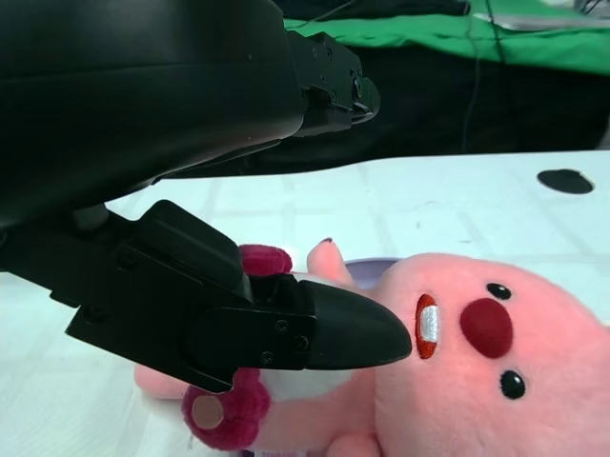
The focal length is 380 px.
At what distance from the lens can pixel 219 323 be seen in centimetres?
9.0

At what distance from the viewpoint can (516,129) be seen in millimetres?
719

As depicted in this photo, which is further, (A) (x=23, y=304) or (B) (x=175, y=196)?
(B) (x=175, y=196)

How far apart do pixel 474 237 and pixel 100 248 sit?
343mm

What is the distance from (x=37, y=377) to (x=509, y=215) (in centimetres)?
42.4

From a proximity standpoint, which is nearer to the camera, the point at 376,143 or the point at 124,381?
the point at 124,381

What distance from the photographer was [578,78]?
0.666 metres

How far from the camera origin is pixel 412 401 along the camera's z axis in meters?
0.137

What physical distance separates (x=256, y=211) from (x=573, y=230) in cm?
31.5

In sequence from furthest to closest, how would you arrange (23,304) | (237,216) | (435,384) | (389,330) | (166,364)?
(237,216) > (23,304) > (435,384) > (389,330) > (166,364)

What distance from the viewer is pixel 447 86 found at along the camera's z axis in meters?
0.682

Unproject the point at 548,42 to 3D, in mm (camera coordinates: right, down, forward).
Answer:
(411, -322, 645)

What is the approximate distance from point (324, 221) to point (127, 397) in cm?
22.9

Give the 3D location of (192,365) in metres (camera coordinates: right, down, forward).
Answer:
(-0.029, 0.033, 0.091)

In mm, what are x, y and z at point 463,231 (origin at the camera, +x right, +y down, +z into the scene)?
(149, 3, 367)

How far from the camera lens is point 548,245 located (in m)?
0.346

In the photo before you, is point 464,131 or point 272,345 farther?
point 464,131

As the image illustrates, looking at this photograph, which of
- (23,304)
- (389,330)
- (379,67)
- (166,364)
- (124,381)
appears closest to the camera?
(166,364)

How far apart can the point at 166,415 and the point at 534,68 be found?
2.493 feet

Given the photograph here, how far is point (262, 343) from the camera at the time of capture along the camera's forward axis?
0.095m

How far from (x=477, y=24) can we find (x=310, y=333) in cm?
85.3

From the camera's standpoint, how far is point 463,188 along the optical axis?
433mm

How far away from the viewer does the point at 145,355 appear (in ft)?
0.285
